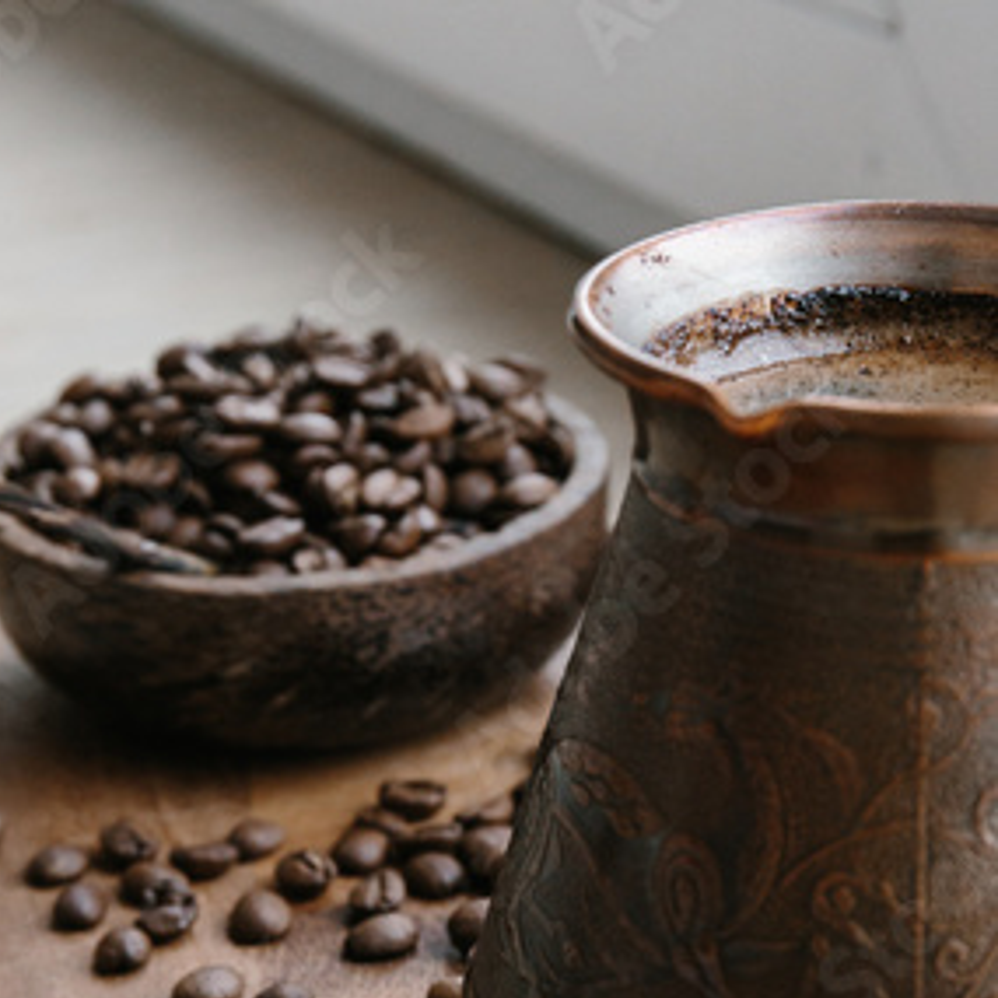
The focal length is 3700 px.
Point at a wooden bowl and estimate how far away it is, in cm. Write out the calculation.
Pixel: (302, 625)
Opposite edges: (22, 653), (583, 604)
Span in the image = sqrt((583 - 22)^2 + (653 - 604)^2) = 563 px
Actual span: about 8.3 cm
Depth = focal length * actual span / span in the image = 3700 * 8.3 / 563 = 54.5 cm
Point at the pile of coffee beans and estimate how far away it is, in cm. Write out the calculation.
Pixel: (302, 449)
Opposite edges: (8, 470), (569, 449)
Span in the image = sqrt((569 - 8)^2 + (470 - 449)^2) = 561 px
Actual span: about 8.6 cm
Depth = focal length * actual span / span in the image = 3700 * 8.6 / 561 = 56.7 cm
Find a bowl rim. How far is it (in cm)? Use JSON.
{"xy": [320, 579], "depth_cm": 53.9}
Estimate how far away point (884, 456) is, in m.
0.39
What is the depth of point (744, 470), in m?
0.40
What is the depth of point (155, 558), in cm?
54.3
